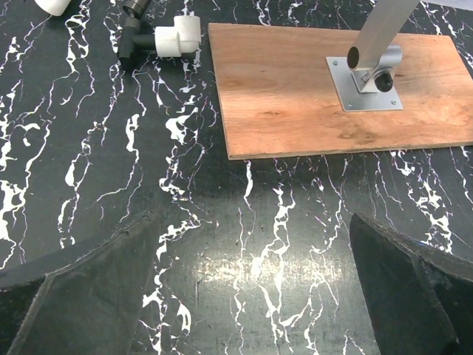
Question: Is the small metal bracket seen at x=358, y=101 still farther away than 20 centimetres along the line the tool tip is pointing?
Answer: yep

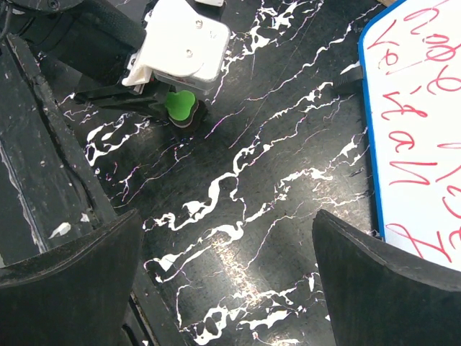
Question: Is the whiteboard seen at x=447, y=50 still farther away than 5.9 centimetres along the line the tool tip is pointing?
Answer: yep

